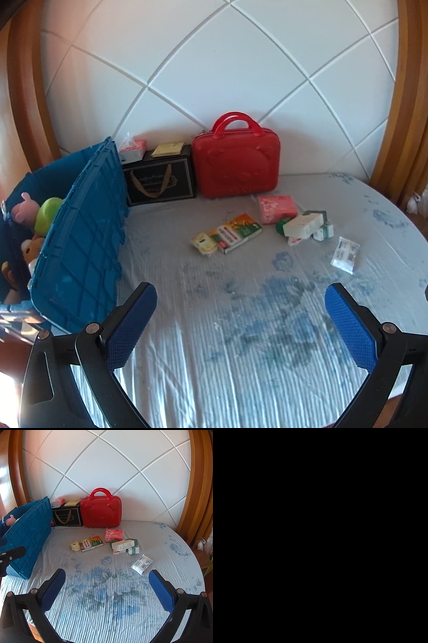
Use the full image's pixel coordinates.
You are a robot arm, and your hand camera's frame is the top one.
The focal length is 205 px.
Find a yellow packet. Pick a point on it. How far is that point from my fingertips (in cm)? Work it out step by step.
Where the fingertips would meet: at (241, 277), depth ≈ 13.1 cm
Yellow packet: at (204, 244), depth ≈ 57.6 cm
Forward = object depth - fingertip depth = 57.6 - 13.1 = 44.5 cm
Right of the fingertips ≈ -10.5 cm
Down from the fingertips ≈ 2.4 cm
Distance = √(forward² + right² + down²) = √(44.5² + (-10.5)² + 2.4²) = 45.8 cm
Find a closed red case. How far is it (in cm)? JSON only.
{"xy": [236, 161], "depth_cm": 64.5}
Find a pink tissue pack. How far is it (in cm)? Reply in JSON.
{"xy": [276, 208], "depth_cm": 64.5}
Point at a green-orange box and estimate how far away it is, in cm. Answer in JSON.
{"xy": [240, 232], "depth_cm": 61.3}
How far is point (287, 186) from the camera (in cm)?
83.5
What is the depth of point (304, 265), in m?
0.546
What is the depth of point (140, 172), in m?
0.644
